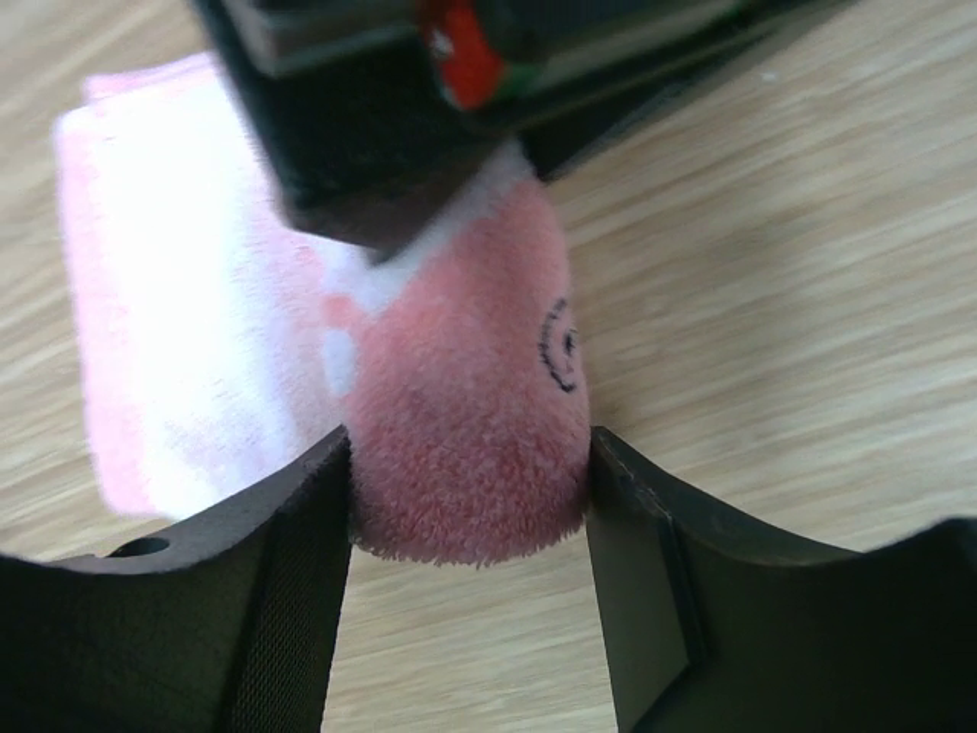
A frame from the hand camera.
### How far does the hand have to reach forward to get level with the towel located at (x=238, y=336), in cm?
2.5

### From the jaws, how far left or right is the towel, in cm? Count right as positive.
-6.2

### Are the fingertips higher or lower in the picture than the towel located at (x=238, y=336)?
lower

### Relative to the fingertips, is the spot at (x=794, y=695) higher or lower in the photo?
lower

